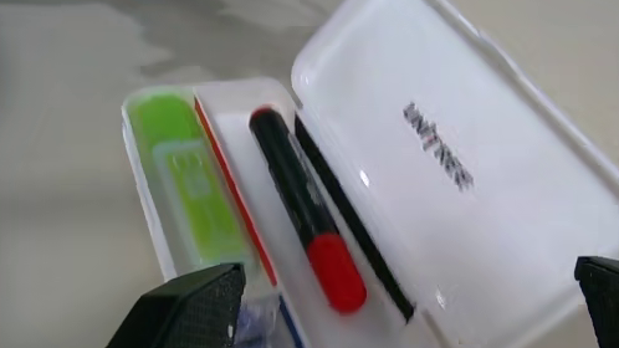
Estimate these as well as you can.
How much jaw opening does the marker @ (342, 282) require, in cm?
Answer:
1.6 centimeters
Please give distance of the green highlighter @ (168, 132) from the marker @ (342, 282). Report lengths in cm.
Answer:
11.2 centimeters
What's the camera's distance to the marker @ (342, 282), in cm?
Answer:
20.9 centimeters
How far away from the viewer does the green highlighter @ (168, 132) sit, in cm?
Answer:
23.2 centimeters
